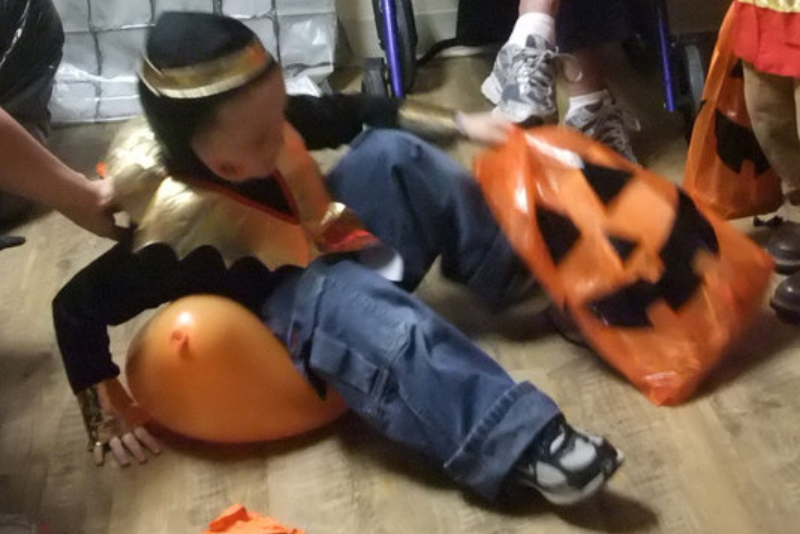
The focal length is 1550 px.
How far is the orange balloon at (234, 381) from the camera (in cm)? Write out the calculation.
Edges: (132, 400), (341, 401)
Actual span ~ 25.3 cm
Apparent span = sqrt((341 - 132)**2 + (401 - 400)**2) = 209 px
Distance = focal length * actual span / apparent span = 1550 * 25.3 / 209 = 187.6 cm
